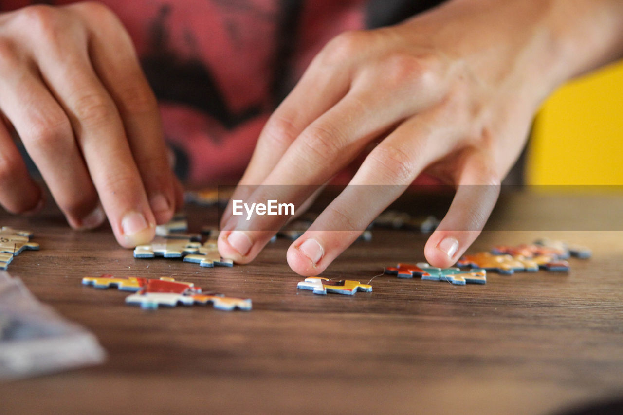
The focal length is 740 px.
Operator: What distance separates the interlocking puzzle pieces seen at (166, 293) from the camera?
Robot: about 23.4 centimetres
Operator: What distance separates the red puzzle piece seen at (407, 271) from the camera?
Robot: about 28.1 centimetres
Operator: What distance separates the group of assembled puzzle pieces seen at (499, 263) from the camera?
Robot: about 29.8 centimetres
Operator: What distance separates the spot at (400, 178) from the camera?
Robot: about 30.1 centimetres
